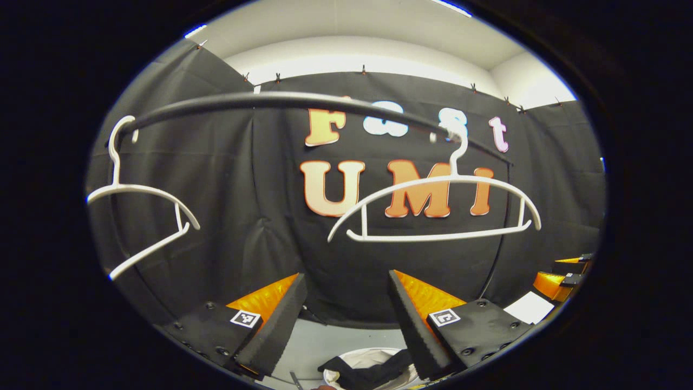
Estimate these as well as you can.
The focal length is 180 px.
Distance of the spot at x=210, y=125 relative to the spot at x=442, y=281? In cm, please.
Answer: 151.5
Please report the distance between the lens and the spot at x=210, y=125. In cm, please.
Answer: 53.2
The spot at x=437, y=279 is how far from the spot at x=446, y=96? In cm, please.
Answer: 124.1
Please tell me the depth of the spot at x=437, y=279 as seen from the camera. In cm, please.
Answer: 80.9
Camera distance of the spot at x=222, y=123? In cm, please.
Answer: 60.4
